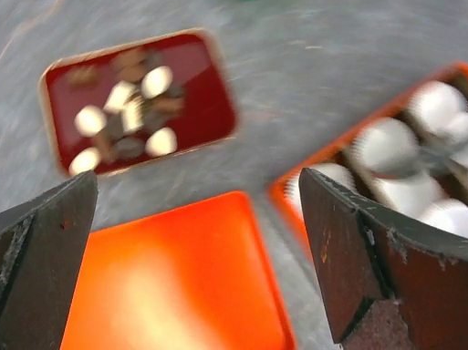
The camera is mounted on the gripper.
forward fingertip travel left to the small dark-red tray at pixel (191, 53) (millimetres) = 330
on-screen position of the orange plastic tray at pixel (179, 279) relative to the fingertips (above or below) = below
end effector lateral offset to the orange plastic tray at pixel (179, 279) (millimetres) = 25 left
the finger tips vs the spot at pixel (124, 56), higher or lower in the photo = lower
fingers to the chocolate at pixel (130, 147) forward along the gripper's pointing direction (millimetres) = 191
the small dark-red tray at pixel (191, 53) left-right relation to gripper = left
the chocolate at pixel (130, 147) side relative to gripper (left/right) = left
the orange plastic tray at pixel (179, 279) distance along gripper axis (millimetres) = 57
